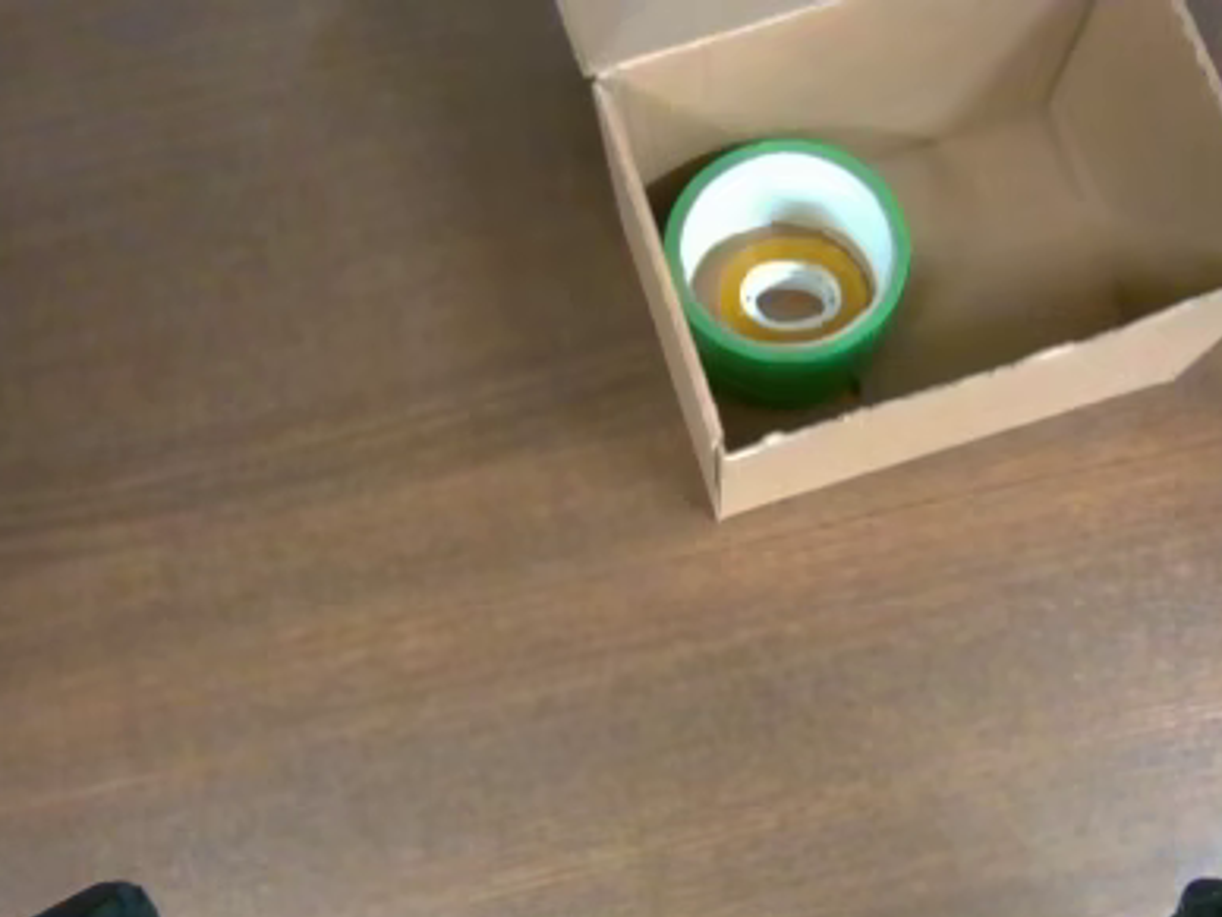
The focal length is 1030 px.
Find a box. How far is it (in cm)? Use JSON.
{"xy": [1037, 115], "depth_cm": 43.7}
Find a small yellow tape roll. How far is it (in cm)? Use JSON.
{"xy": [814, 250], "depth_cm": 41.1}
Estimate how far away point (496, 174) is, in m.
0.45
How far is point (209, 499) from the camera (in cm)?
42.8
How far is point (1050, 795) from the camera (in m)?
0.39
